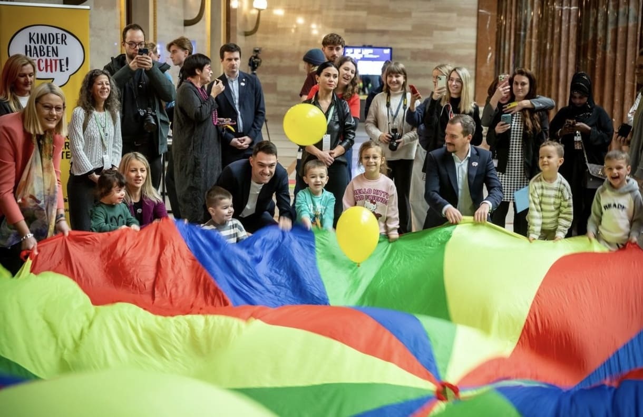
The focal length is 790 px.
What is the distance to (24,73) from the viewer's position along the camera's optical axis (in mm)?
5012

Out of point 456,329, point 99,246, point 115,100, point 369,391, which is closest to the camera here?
point 369,391

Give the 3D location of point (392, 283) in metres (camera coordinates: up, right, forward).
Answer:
(-0.41, 0.39, 4.28)

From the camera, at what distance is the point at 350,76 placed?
19.4ft

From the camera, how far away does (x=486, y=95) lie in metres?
14.3

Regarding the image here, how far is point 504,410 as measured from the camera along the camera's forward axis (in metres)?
2.65

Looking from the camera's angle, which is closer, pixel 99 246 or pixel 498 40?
pixel 99 246

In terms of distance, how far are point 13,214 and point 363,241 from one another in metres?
1.83

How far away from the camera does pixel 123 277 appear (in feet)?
13.2

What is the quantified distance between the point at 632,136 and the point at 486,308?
281 cm

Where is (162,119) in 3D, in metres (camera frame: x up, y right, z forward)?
(0.67, -1.18, 5.88)

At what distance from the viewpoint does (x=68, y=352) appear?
3.21m

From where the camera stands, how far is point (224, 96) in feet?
19.5

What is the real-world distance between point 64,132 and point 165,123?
5.48 ft

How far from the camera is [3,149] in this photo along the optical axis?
4.05 meters

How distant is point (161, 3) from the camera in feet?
34.1

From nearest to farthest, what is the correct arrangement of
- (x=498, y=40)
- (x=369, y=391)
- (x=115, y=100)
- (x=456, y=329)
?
(x=369, y=391) → (x=456, y=329) → (x=115, y=100) → (x=498, y=40)

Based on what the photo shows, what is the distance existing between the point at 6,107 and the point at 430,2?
11.3 metres

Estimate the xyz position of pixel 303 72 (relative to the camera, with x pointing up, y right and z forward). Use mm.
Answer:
(2667, -357, 15492)

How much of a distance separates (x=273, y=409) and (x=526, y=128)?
3578mm

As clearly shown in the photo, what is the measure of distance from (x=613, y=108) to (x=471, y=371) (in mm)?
5713

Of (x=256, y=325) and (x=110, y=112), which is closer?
(x=256, y=325)

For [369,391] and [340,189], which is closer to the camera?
[369,391]
